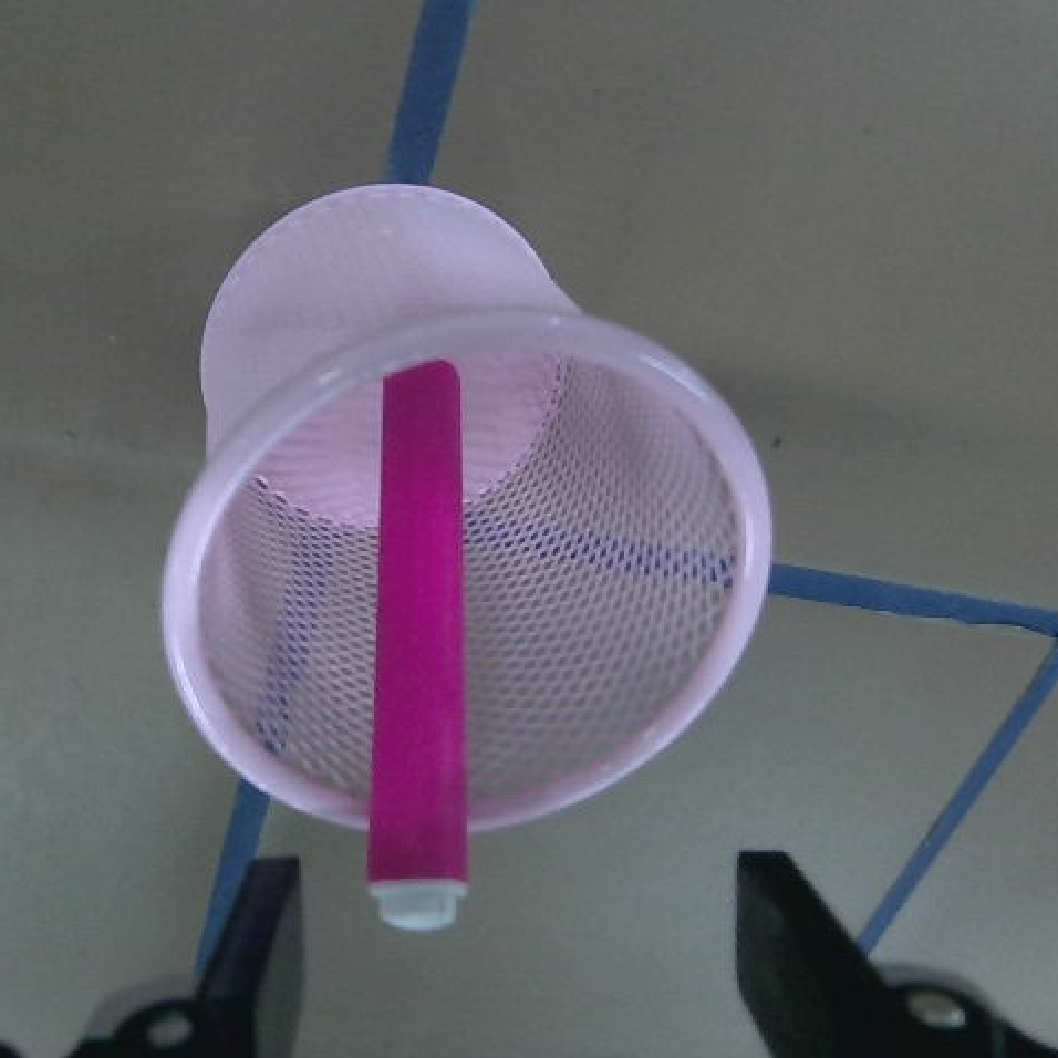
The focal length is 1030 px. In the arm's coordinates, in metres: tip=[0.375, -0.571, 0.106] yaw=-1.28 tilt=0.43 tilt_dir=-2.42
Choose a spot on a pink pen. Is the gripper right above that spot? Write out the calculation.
Pink pen: pixel (417, 662)
Going straight down, the gripper lands at: (490, 824)
Offset right in the picture ≈ -0.010 m
Offset up in the picture ≈ 0.028 m
Picture right, in the arm's axes = (cos(yaw), sin(yaw)) = (cos(-1.28), sin(-1.28)) = (0.287, -0.958)
Picture up, in the arm's axes = (-sin(yaw), cos(yaw)) = (0.958, 0.287)
Move = offset right × picture right + offset up × picture up = -0.010 × (0.287, -0.958) + 0.028 × (0.958, 0.287) = (0.024, 0.018) m
Target = tip + move = (0.375, -0.571) + (0.024, 0.018) = (0.399, -0.553) m
Distance to move = √(0.024² + 0.018²) = 0.030 m
Lined up (within 0.02 m)? 0.030 ≥ 0.02, so no
